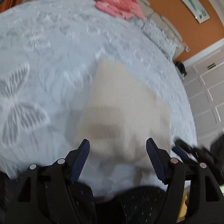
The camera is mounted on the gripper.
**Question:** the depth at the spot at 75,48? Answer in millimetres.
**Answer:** Somewhere near 243 millimetres.

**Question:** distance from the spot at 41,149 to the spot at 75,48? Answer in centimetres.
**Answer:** I'd say 26 centimetres.

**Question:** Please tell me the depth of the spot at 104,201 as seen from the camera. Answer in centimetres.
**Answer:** Roughly 15 centimetres.

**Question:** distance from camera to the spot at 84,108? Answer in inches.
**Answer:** It's 8 inches away.

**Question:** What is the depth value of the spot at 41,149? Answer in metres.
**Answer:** Roughly 0.13 metres.

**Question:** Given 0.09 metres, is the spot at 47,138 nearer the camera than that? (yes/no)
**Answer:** No

